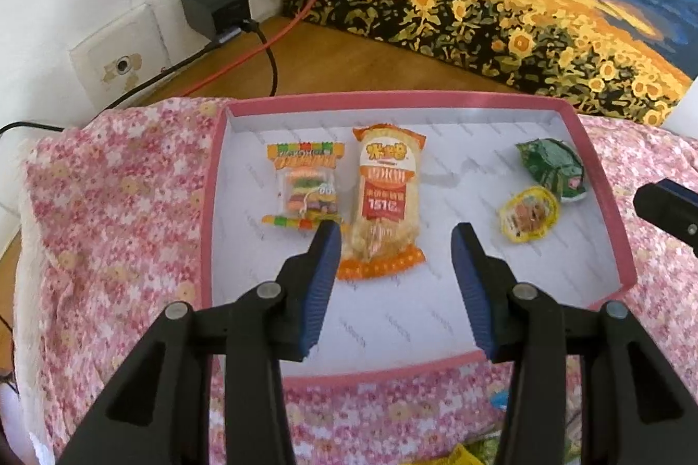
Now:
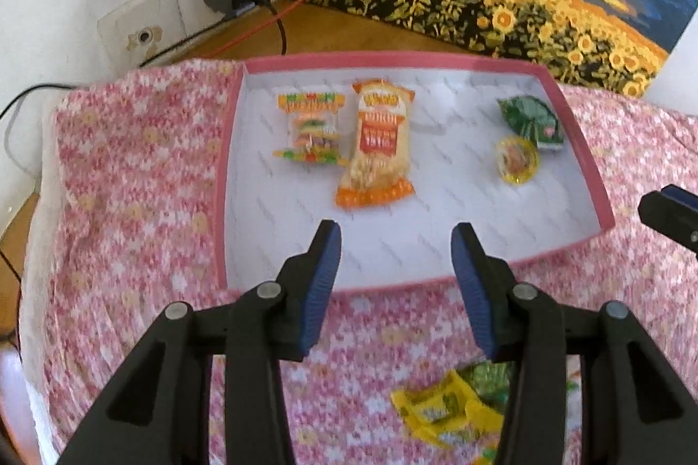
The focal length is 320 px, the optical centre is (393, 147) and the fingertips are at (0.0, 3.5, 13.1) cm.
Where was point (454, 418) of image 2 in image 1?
out of view
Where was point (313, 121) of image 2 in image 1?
[308, 180]
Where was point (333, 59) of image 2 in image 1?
[331, 99]
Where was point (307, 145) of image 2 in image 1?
[302, 210]
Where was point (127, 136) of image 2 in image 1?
[105, 187]
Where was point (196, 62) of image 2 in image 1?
[175, 102]
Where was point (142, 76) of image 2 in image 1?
[115, 120]
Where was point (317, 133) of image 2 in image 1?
[313, 194]
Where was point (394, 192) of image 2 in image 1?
[402, 261]
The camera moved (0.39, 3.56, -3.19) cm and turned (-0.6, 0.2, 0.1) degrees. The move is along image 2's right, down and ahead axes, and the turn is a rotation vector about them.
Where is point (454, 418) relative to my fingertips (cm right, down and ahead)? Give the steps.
In image 1: out of view, so can't triangulate
Depth by eye ≈ 12.7 cm
Right of the camera ≈ 3.4 cm
Down from the camera ≈ 15.0 cm
From the fingertips = (right, down, depth) − fingertips = (3.4, 15.0, 12.7) − (0.0, 3.5, 13.1) = (3.4, 11.5, -0.4) cm
Would closing now pinch that exact spot? no
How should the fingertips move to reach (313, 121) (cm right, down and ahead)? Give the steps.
In image 1: (308, 180)
Lens distortion: small
With the camera's turn undone = (308, 180) rotated by (0.6, -0.2, -0.1) degrees = (307, 177)
Disparity in y = 177 − 121 = 56 px
Pixels from centre = 177 − 147 = 30 px
Depth = (focal length × move down − pixels from centre × move ahead) ÷ disparity = (320 × 3.56 − 30 × (-3.19)) ÷ 56 = (1139.2 − (-95.7)) ÷ 56 = 1234.9 ÷ 56 = 22.1 cm
Right of the camera ≈ -5.7 cm
Down from the camera ≈ -1.8 cm
From the fingertips = (right, down, depth) − fingertips = (-5.7, -1.8, 22.1) − (0.0, 3.5, 13.1) = (-5.7, -5.3, 9.0) cm
Would closing now pinch that exact spot? no
